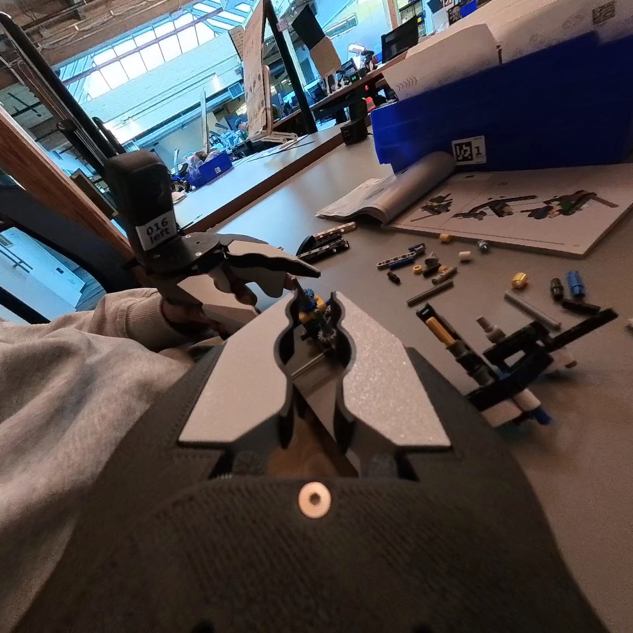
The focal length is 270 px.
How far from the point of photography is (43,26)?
12.240ft

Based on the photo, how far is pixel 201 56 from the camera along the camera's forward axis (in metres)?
4.828

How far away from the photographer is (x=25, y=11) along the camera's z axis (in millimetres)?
3538

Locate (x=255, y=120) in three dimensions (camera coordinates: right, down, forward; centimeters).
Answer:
(-29.2, -93.9, 127.0)

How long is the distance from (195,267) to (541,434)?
27.0 centimetres

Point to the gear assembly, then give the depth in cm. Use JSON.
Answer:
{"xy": [315, 315], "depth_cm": 19.5}

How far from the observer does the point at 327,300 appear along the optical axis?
0.889ft

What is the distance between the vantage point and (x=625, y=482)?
0.101m

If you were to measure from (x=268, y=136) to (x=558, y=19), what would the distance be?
131.5 centimetres

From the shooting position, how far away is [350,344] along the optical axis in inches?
3.82

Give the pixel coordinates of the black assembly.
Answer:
(513, 363)

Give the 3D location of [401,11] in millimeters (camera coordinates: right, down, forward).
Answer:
(1557, -5617, 4889)

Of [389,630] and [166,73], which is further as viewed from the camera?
[166,73]

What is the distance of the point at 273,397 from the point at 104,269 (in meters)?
1.174

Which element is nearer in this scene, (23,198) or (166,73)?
(23,198)

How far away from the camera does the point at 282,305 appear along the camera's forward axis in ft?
0.384

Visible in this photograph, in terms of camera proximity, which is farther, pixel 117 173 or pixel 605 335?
pixel 117 173

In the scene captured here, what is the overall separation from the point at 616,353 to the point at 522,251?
104 millimetres

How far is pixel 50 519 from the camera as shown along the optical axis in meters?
0.119
